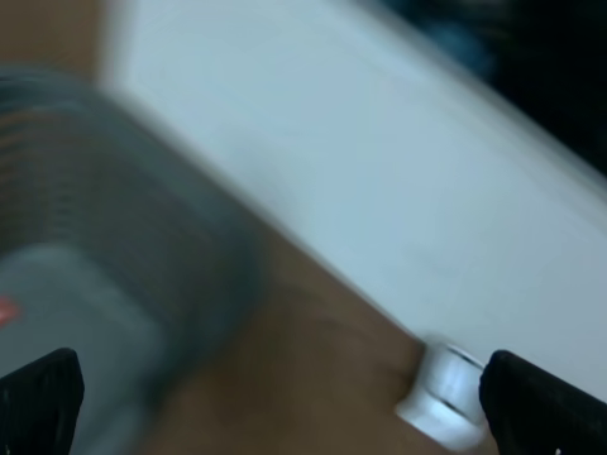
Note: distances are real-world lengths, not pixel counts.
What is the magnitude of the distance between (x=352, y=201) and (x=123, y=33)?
1.583 feet

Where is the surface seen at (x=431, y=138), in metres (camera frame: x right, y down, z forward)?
(0.167, -0.117, 0.549)

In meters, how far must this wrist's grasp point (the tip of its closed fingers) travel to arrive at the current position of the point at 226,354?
0.514

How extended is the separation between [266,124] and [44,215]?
0.341 meters

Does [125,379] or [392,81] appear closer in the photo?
[125,379]

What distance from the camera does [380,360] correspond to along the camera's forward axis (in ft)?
2.270

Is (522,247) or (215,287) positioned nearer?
(215,287)

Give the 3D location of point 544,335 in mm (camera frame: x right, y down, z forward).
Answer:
(357, 161, 629)

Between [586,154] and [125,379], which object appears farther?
[586,154]

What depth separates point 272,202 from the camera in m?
0.729

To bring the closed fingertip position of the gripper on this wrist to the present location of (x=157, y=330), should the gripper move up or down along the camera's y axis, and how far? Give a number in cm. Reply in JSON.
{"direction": "down", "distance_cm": 9.9}

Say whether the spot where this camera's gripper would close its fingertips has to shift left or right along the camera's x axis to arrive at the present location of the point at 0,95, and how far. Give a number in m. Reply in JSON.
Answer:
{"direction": "left", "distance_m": 0.263}

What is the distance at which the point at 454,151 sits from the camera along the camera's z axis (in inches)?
21.45

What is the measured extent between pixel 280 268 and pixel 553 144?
43.0cm

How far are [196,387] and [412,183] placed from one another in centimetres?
40.7

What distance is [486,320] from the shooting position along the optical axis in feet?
2.166

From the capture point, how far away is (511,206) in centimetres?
55.0

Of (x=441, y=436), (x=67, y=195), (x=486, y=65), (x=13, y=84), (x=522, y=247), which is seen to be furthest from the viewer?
(x=441, y=436)

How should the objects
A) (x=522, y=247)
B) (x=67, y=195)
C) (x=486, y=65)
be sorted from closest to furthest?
(x=67, y=195) → (x=486, y=65) → (x=522, y=247)

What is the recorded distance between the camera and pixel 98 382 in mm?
457

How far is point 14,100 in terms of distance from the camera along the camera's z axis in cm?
35.9

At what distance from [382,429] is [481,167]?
404 mm

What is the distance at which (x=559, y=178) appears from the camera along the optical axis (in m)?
0.514

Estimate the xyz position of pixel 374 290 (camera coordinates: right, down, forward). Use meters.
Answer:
(0.124, 0.110, 0.731)

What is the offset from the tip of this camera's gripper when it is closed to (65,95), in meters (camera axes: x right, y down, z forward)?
(-0.223, -0.161, 0.284)

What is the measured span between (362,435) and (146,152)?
1.619 feet

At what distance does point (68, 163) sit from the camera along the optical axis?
42.7cm
